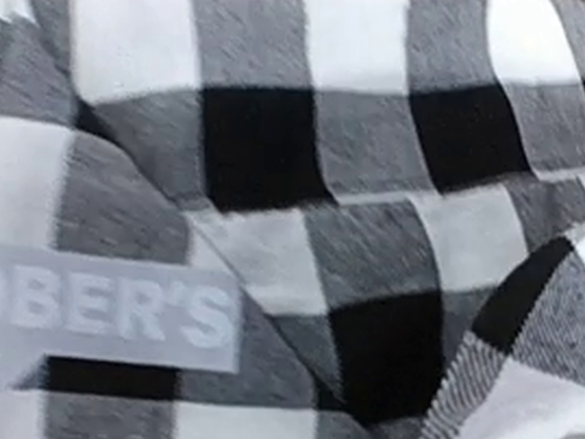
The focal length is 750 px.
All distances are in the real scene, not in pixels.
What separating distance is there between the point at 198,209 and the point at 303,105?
0.049m

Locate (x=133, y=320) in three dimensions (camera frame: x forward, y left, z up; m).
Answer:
(0.198, 0.043, -0.026)

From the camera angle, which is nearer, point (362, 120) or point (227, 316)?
point (227, 316)

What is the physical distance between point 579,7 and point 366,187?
13.4cm

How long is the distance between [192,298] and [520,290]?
0.091 meters

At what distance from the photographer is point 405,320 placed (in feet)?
0.743

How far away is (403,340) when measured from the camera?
0.735 ft

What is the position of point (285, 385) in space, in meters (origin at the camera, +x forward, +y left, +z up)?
(0.202, 0.002, -0.045)

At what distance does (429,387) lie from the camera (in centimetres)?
22.3

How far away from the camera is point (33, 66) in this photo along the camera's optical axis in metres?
0.205

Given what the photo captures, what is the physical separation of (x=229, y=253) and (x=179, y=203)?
0.021 meters

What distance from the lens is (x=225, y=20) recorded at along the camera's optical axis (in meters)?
0.237

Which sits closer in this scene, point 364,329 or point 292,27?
point 364,329

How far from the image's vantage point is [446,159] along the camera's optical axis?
0.257 m

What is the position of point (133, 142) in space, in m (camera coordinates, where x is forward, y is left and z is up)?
(0.219, 0.047, 0.023)

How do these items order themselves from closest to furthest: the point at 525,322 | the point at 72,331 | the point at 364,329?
the point at 525,322
the point at 72,331
the point at 364,329

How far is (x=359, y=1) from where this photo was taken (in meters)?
0.253

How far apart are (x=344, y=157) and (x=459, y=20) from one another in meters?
0.074

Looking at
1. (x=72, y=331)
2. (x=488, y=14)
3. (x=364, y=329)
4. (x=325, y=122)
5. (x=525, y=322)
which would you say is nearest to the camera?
(x=525, y=322)

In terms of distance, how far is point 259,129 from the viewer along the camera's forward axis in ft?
0.760

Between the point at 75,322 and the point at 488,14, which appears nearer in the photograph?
the point at 75,322

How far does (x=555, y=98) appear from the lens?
28.0 cm
